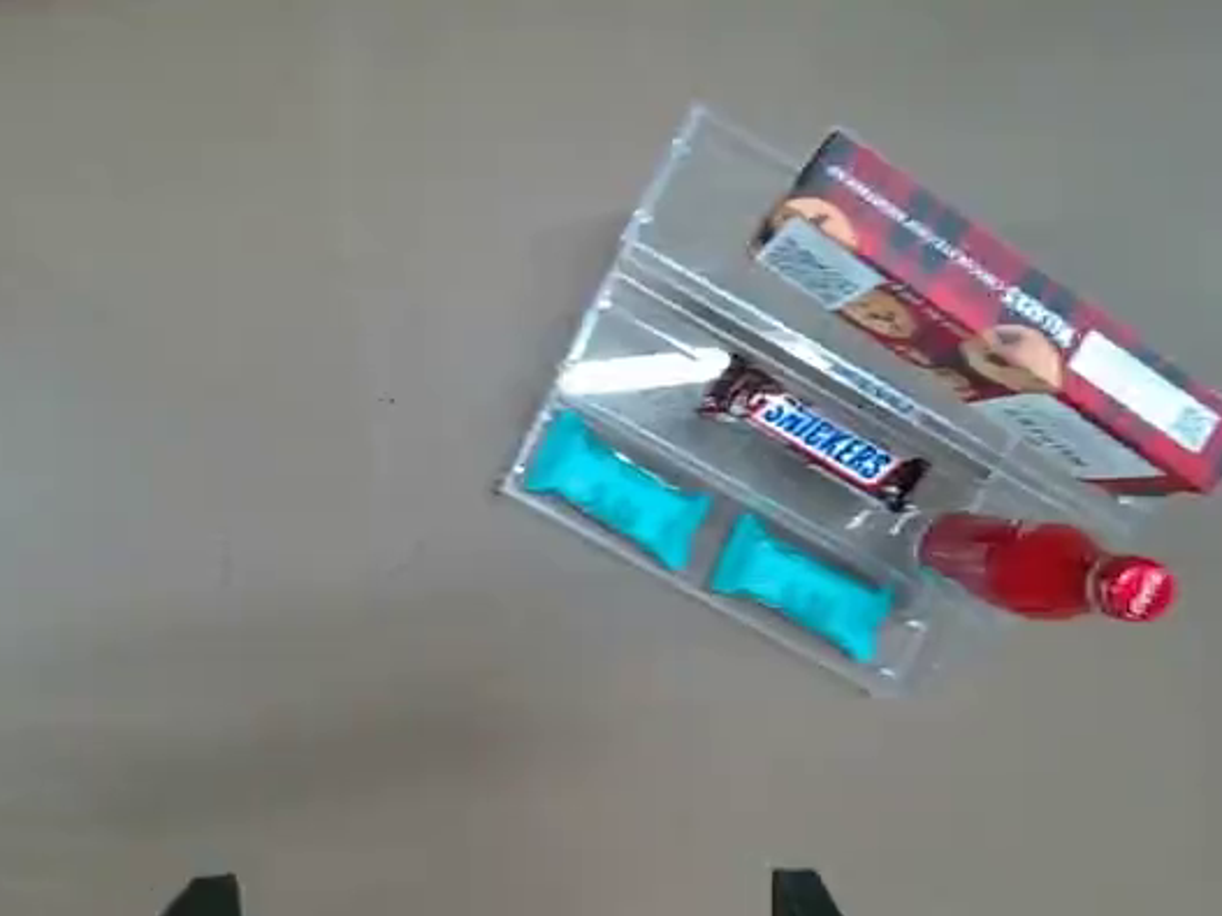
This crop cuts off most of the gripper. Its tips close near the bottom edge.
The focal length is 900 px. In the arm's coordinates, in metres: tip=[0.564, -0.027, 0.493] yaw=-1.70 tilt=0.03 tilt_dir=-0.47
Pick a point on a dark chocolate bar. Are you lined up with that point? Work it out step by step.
Dark chocolate bar: at (817, 434)
Spot straight below the gripper: (548, 576)
Error right in the picture: about 0.162 m
Error up in the picture: about 0.094 m
Picture right, in the arm's axes = (cos(yaw), sin(yaw)) = (cos(-1.70), sin(-1.70)) = (-0.129, -0.992)
Picture up, in the arm's axes = (-sin(yaw), cos(yaw)) = (0.992, -0.129)
Move = error right * picture right + error up * picture up = 0.162 * (-0.129, -0.992) + 0.094 * (0.992, -0.129) = (0.072, -0.173) m
Goal = tip + move = (0.564, -0.027) + (0.072, -0.173) = (0.636, -0.200) m
Length of the move = sqrt(0.072^2 + (-0.173)^2) = 0.187 m
Lined up (within 0.02 m)? 0.187 >= 0.02, so no
